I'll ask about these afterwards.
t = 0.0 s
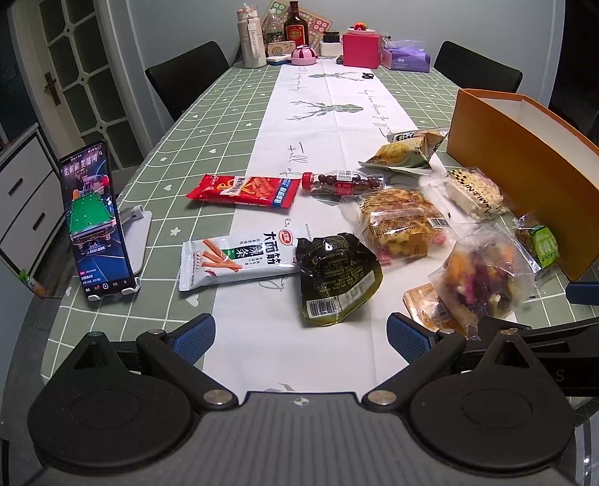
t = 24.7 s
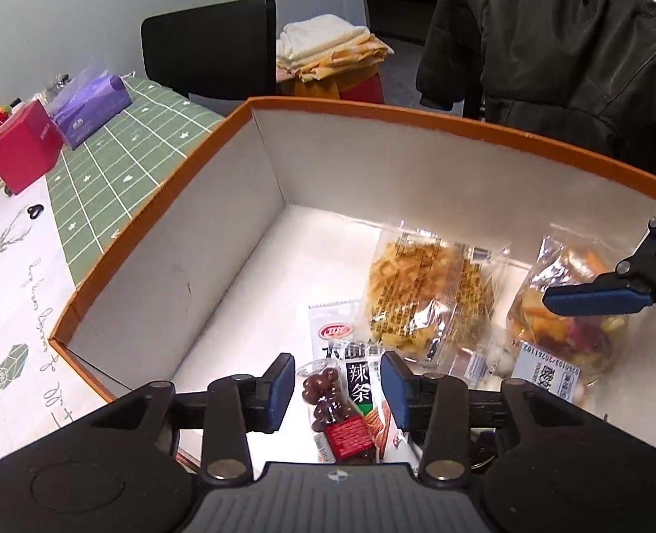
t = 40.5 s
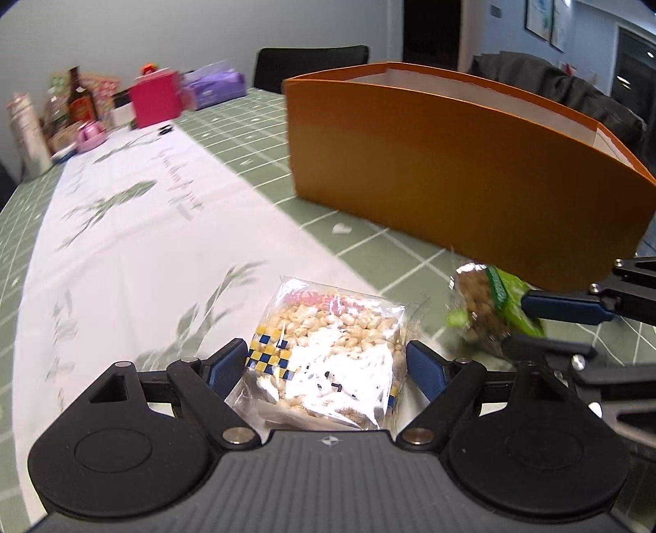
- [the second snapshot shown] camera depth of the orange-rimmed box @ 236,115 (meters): 0.243
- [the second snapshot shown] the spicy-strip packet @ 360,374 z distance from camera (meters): 0.226
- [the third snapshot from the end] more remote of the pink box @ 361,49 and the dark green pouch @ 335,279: pink box
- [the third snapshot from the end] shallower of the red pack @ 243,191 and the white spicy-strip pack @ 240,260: white spicy-strip pack
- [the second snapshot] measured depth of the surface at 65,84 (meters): 0.635
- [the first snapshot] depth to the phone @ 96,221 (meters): 0.231
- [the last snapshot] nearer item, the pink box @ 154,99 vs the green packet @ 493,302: green packet
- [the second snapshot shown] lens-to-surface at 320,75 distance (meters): 0.806
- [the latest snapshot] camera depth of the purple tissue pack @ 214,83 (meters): 0.618
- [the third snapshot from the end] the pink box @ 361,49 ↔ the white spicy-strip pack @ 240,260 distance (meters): 0.836
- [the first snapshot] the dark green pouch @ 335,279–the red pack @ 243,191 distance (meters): 0.173
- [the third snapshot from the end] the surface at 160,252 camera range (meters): 0.299
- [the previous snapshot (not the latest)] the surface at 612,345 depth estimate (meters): 0.169
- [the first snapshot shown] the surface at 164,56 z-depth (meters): 0.933
